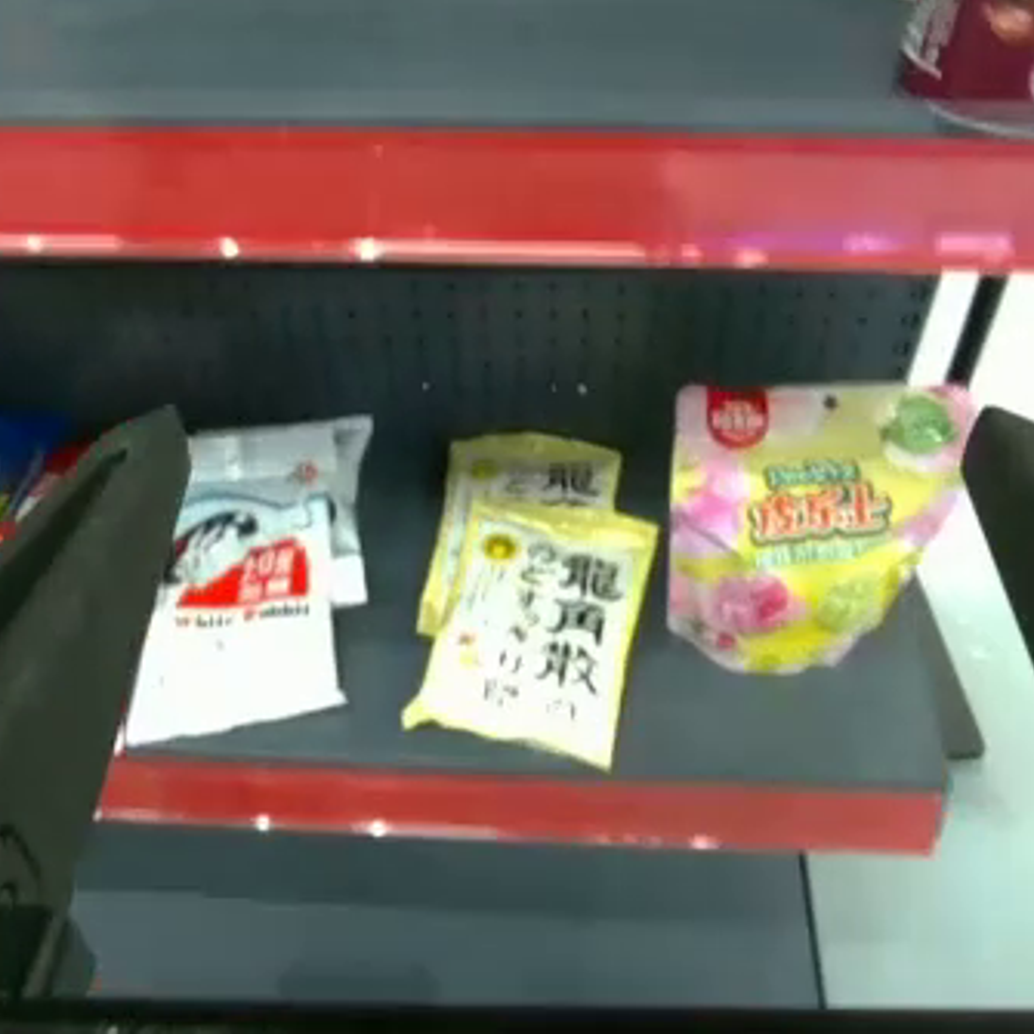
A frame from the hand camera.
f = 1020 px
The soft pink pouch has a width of 16.3 cm.
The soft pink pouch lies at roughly 60.2 cm from the camera.
